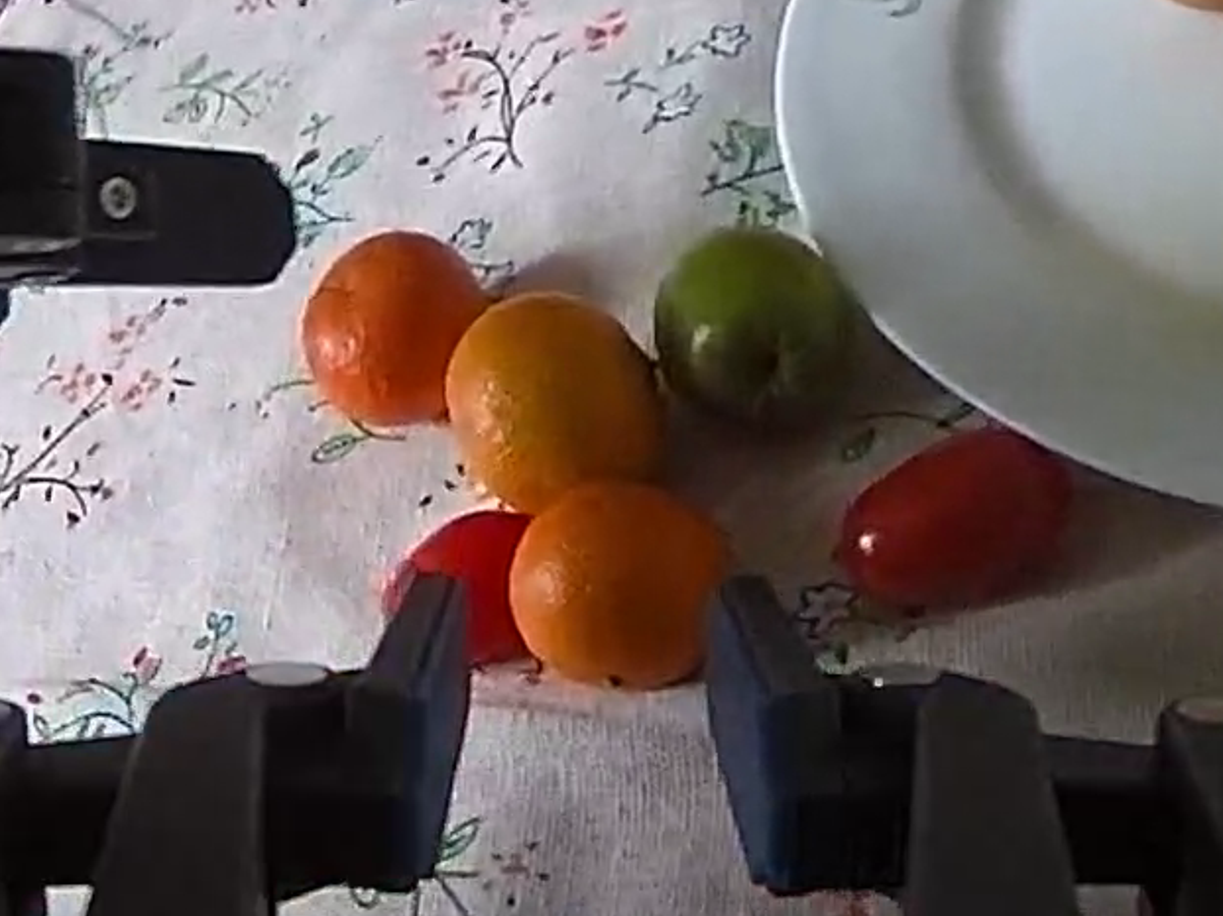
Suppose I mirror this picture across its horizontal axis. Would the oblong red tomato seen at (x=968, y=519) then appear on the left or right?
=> Right
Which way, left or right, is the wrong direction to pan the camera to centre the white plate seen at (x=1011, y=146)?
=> Left
